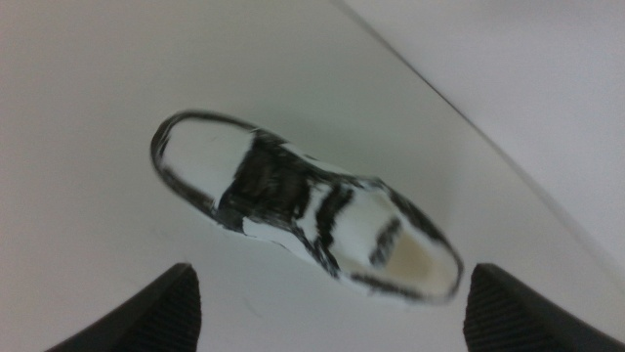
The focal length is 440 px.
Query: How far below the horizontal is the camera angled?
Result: 78°
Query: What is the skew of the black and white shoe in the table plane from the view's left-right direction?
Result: 29°
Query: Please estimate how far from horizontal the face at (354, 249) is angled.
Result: 22°
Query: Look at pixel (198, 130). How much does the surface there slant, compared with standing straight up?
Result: 77°
